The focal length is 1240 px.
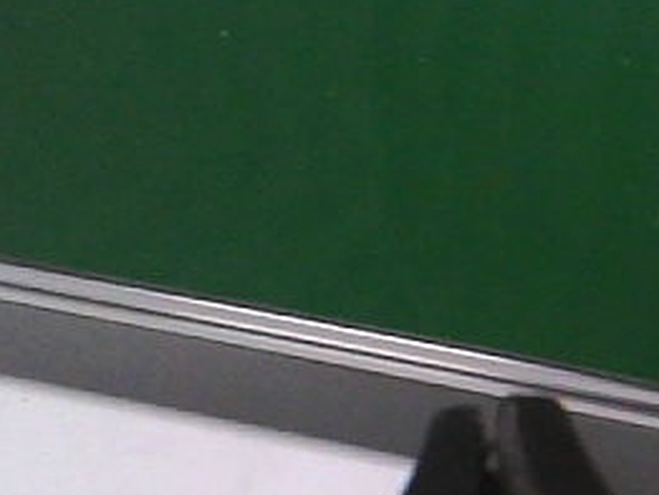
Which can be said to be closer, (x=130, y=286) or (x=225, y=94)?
(x=130, y=286)

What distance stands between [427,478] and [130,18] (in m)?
0.32

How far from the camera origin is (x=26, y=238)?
0.35 m

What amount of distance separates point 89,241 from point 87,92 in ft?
0.18

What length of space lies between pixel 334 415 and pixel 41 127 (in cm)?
12.0

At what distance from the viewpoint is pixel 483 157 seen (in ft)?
1.15

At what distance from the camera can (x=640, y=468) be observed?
0.34 metres

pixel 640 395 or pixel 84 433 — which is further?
pixel 84 433

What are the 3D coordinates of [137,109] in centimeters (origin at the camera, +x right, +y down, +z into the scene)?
(-5.6, -4.1, 37.7)

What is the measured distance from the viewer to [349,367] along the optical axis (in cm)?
33.7

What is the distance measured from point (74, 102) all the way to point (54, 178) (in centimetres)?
2.9

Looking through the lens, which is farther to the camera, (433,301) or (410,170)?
(410,170)

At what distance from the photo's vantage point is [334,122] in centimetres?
36.5

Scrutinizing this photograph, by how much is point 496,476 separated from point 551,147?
262 millimetres

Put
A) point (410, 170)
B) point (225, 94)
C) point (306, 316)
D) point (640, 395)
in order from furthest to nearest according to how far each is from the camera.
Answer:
point (225, 94)
point (410, 170)
point (306, 316)
point (640, 395)

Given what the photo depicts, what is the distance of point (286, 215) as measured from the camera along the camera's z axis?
34.7 centimetres

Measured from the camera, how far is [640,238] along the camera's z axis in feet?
1.07

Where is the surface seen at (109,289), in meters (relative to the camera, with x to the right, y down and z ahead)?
(-0.058, 0.011, 0.346)

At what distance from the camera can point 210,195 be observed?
0.35 metres

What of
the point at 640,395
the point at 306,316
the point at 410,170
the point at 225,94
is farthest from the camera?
the point at 225,94

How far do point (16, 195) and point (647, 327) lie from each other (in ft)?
0.59

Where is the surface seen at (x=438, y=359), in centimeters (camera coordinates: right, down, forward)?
(2.8, 2.9, 32.1)

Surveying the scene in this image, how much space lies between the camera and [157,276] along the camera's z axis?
1.119 feet
